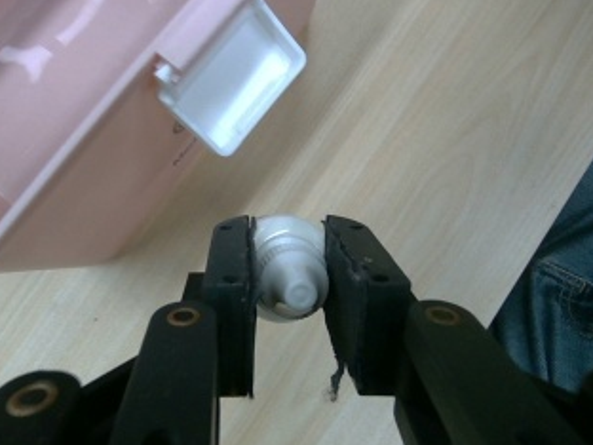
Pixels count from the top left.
(1) What's the z-distance of the white latch at pixel (232, 78) from the camera, in inches?
Solution: That's 5.3 inches.
(2) What's the z-distance of the small white bottle at pixel (286, 269) from the camera, in inches?
Solution: That's 3.3 inches.
(3) What's the z-distance of the surface at (147, 187) from the camera, in inches?
Solution: That's 7.3 inches.
